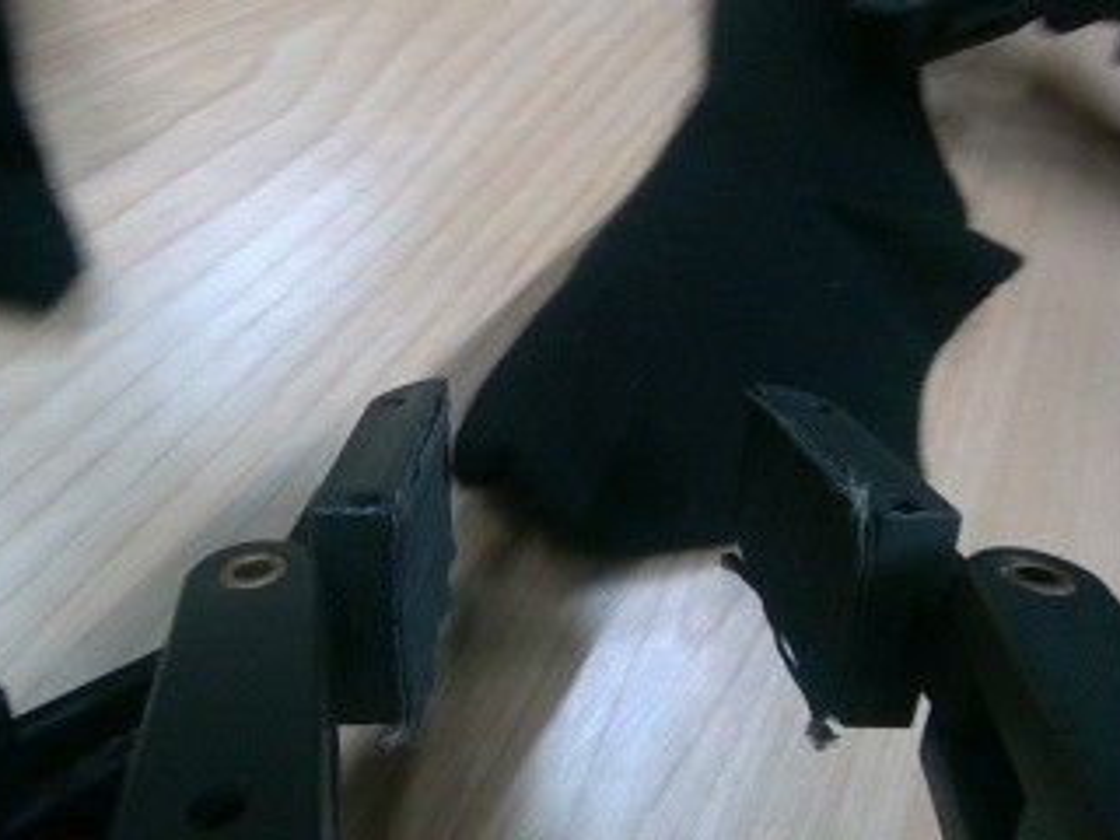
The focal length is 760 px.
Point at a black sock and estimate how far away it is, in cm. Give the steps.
Location: (789, 267)
Edges: (614, 218), (916, 402)
Apparent span = sqrt((916 - 614)**2 + (402 - 218)**2) = 354 px
Physical span ~ 8.0 cm
Depth = focal length * physical span / apparent span = 760 * 8.0 / 354 = 17.2 cm
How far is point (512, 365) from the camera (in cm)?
13.5
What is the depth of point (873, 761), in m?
0.13
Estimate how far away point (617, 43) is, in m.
0.20
